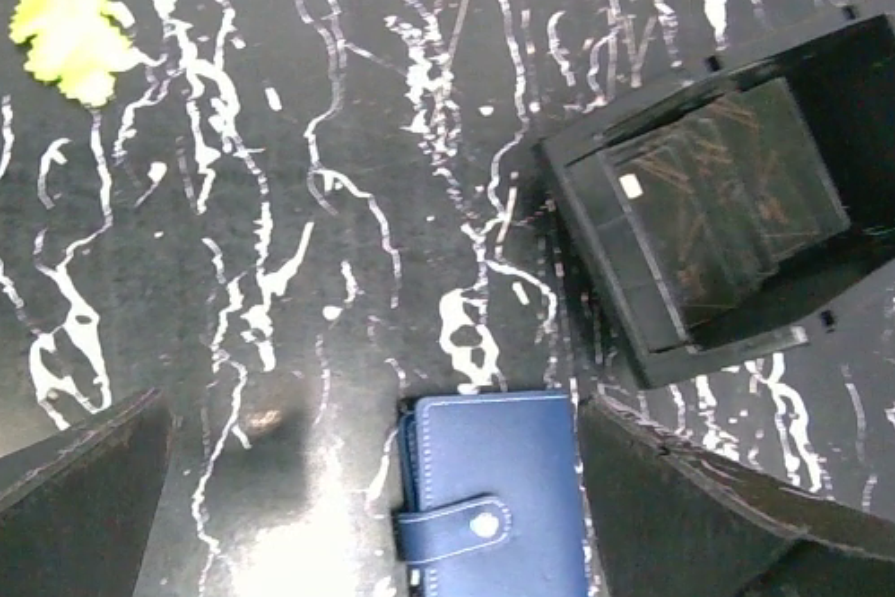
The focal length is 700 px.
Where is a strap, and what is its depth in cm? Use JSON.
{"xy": [470, 526], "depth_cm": 28.1}
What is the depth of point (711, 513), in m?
0.089
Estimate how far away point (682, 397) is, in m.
0.347
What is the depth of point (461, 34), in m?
0.335
